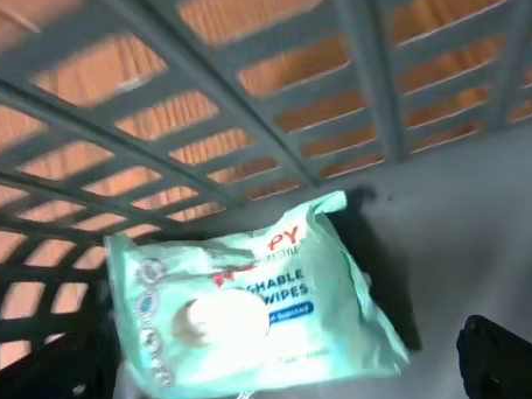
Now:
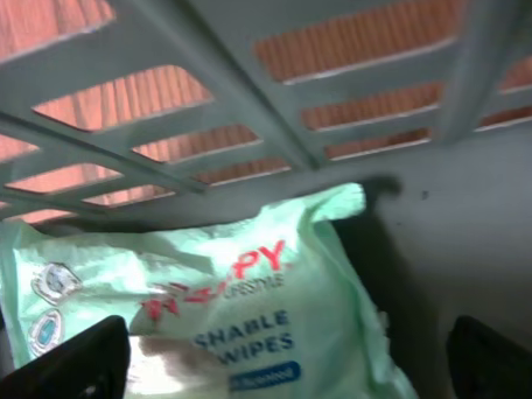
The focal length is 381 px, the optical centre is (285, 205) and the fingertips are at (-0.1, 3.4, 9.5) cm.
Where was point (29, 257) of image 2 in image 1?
[133, 255]
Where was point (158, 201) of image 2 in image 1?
[214, 215]
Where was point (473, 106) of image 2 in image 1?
[397, 138]
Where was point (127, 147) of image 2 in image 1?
[204, 174]
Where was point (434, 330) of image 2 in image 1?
[405, 291]
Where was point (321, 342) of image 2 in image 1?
[325, 288]
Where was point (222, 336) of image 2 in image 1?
[263, 286]
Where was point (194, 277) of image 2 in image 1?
[241, 260]
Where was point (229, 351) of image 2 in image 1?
[268, 296]
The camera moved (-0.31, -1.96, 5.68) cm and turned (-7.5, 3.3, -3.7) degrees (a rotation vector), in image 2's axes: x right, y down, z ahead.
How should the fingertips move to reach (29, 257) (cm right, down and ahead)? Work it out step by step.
Match in image 1: (133, 255)
Lens distortion: small
Corrected for the turn = (133, 255) rotated by (7.5, -3.3, 3.7) degrees = (107, 195)
Disparity in x = 107 - 29 = 78 px
Pixels from centre = 107 - 285 = -178 px
Depth = (focal length * move right - pixels from centre * move ahead) / disparity = (381 * (-0.31) - (-178) * 5.68) / 78 = (-118.11 - (-1011.04)) / 78 = 892.93 / 78 = 11.4 cm
Right of the camera = (x - centre x) * depth / focal length = (29 - 285) * 11.4 / 381 = -7.7 cm
Down from the camera = (y - centre y) * depth / focal length = (257 - 205) * 11.4 / 381 = 1.6 cm
From the fingertips = (right, down, depth) - fingertips = (-7.7, 1.6, 11.4) - (-0.1, 3.4, 9.5) = (-7.6, -1.8, 1.9) cm
Between the fingers? no
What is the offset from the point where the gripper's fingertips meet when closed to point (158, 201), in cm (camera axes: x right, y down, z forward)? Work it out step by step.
Match in image 1: (214, 215)
Lens distortion: small
Corrected for the turn = (214, 215) rotated by (7.5, -3.3, 3.7) degrees = (192, 159)
Disparity in y = 159 - 201 = -42 px
Pixels from centre = 159 - 205 = -46 px
Depth = (focal length * move down - pixels from centre * move ahead) / disparity = (381 * (-1.96) - (-46) * 5.68) / (-42) = (-746.76 - (-261.28)) / (-42) = -485.48 / (-42) = 11.6 cm
Right of the camera = (x - centre x) * depth / focal length = (158 - 285) * 11.6 / 381 = -3.9 cm
Down from the camera = (y - centre y) * depth / focal length = (201 - 205) * 11.6 / 381 = -0.1 cm
From the fingertips = (right, down, depth) - fingertips = (-3.9, -0.1, 11.6) - (-0.1, 3.4, 9.5) = (-3.8, -3.5, 2.1) cm
Between the fingers? no
